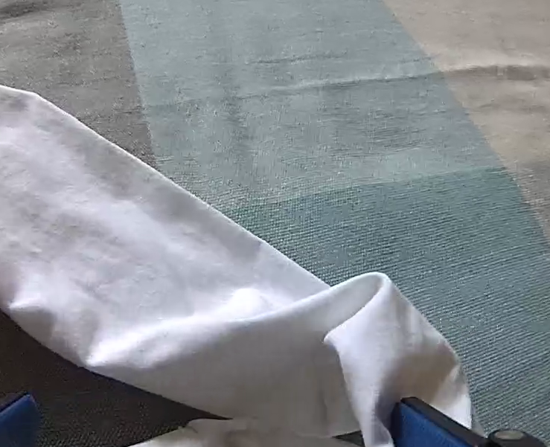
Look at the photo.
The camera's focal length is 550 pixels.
Operator: How far into the scene is pixel column 37, row 166, counting from the camera?
Robot: 7.0 inches
Operator: How far off is pixel column 37, row 166 from pixel column 411, row 416?
Robot: 5.6 inches
Operator: What's the z-distance of pixel column 416, row 36 from the camera?
Robot: 13.0 inches
Operator: Is the distance from the camera to pixel column 493, row 356 greater than the distance to pixel column 227, row 401?
Robot: yes
Operator: I'd like to know the distance between pixel column 416, row 36 and pixel column 451, row 320.
Robot: 7.7 inches
